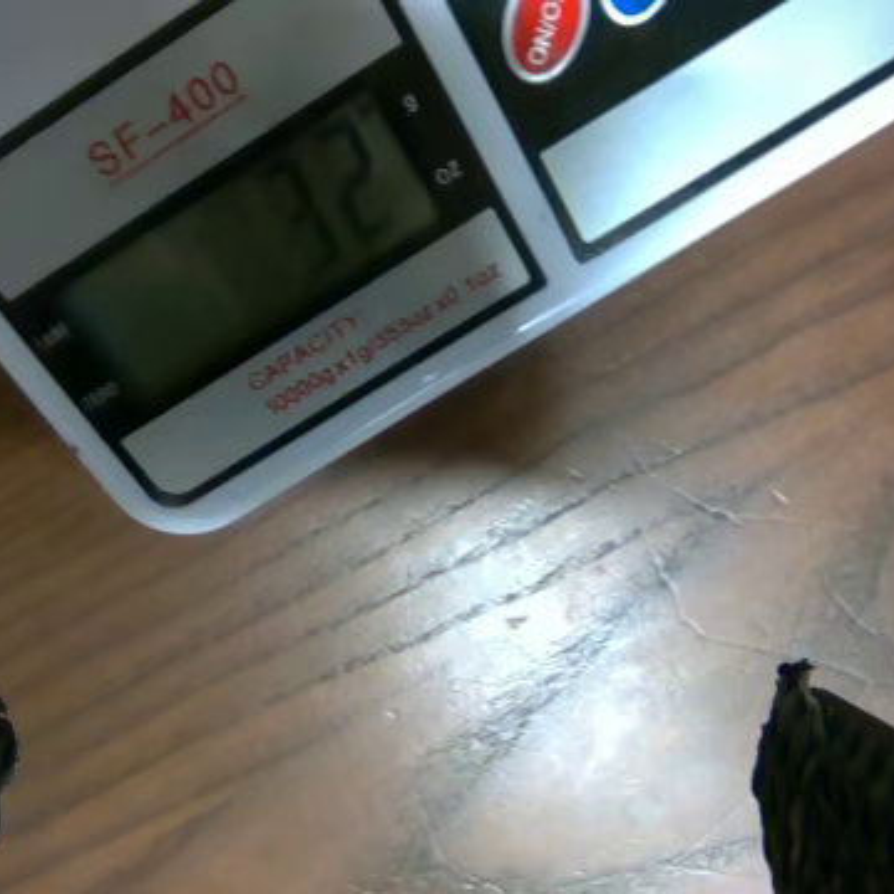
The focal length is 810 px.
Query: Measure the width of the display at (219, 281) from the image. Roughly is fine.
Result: 2 centimetres.
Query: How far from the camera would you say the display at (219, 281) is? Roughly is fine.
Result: 11 centimetres.
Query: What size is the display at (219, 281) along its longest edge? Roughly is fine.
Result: 5 centimetres.
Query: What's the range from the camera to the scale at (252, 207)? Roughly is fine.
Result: 11 centimetres.
